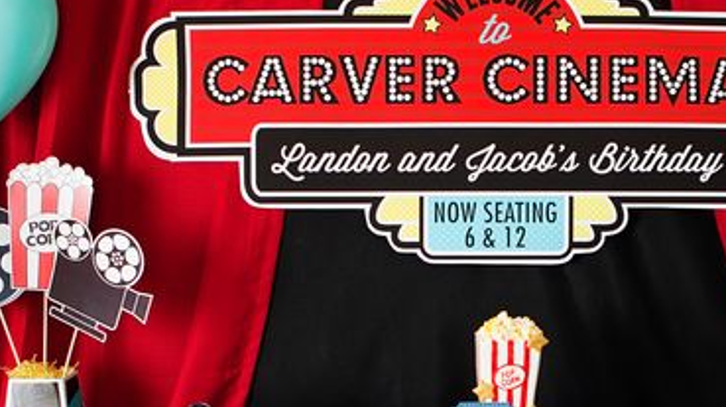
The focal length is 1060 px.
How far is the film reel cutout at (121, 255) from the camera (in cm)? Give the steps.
Opposite edges: (118, 228), (118, 287)
Actual size ≈ 14.2 cm
Apparent size = 287 - 228 = 59 px
Depth = focal length · actual size / apparent size = 1060 · 14.2 / 59 = 255.1 cm
